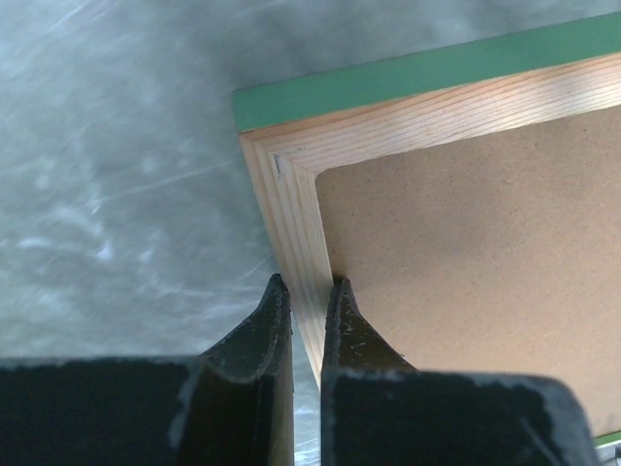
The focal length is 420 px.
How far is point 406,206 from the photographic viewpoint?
0.428ft

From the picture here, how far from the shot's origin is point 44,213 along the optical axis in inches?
4.70

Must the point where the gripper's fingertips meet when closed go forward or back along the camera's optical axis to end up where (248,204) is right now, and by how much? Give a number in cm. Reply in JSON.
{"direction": "back", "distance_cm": 1.9}

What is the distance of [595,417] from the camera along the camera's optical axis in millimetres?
334

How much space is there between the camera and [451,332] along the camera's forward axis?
19.3 centimetres

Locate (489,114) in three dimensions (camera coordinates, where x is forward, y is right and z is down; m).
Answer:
(0.106, 0.047, -0.031)

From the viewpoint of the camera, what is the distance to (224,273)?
15.0 centimetres

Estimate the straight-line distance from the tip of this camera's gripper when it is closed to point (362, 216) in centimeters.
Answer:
3.3

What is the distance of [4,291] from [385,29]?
139 millimetres

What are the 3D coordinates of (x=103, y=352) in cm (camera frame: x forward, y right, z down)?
(17.0, -8.2, 4.7)

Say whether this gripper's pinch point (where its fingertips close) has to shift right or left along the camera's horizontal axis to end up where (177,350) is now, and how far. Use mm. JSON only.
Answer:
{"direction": "left", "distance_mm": 58}

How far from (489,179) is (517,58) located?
38mm

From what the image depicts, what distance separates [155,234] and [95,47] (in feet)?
0.18

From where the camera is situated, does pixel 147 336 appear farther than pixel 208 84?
Yes

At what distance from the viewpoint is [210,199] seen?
0.13 meters

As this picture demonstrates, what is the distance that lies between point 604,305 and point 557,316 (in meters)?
0.03

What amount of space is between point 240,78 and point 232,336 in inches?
2.38

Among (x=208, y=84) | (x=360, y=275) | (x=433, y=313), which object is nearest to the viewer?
(x=208, y=84)

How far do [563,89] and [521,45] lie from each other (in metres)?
0.02

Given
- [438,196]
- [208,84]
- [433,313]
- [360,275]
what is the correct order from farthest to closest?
[433,313] > [360,275] > [438,196] > [208,84]

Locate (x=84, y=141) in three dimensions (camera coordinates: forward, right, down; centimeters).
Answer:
(10.7, -5.6, -2.3)

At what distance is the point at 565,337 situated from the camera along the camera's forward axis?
21.6 centimetres

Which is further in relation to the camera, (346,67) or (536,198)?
(536,198)

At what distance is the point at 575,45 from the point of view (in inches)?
3.93

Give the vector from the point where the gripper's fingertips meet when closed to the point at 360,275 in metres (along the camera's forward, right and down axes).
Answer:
(0.002, 0.015, -0.003)

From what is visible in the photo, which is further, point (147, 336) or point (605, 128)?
point (147, 336)

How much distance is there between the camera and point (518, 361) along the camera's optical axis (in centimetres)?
22.9
